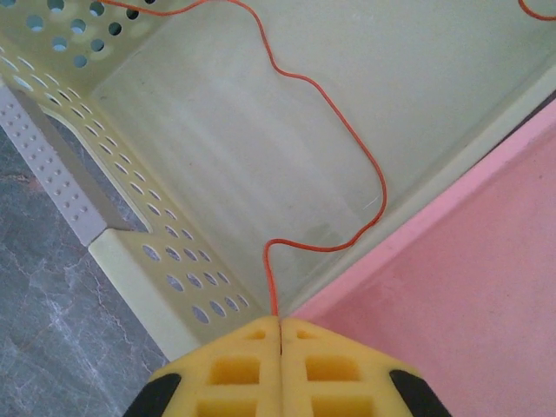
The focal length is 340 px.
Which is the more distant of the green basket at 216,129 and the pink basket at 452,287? The green basket
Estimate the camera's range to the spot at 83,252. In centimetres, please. ~20.5 cm
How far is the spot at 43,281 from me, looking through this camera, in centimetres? ~20.5 cm
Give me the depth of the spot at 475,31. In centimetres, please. ~18.9 cm
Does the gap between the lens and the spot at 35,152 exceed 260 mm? No
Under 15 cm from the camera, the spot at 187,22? No
